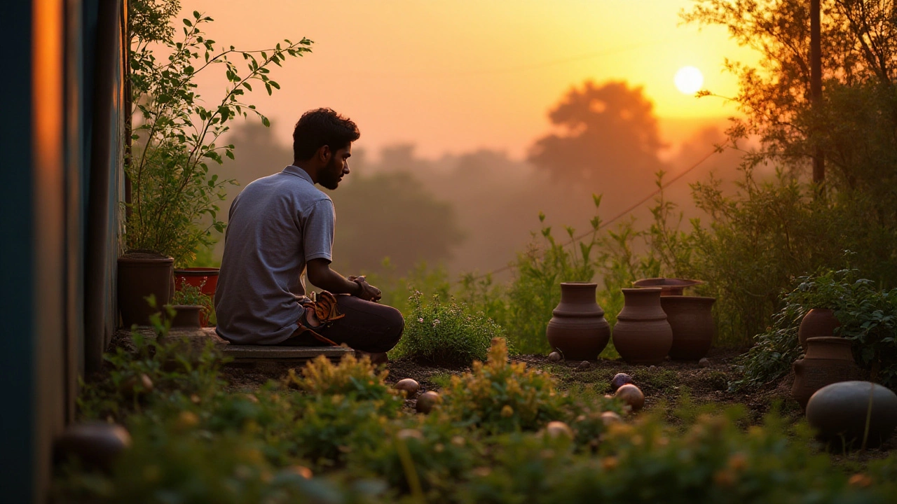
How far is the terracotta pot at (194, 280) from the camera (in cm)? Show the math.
Endpoints: (173, 276), (217, 280)
True size ≈ 37.8 cm
Apparent size = √((217 − 173)² + (280 − 276)²) = 44 px
Focal length ≈ 740 px
Depth = focal length × true size / apparent size = 740 × 37.8 / 44 = 635.7 cm
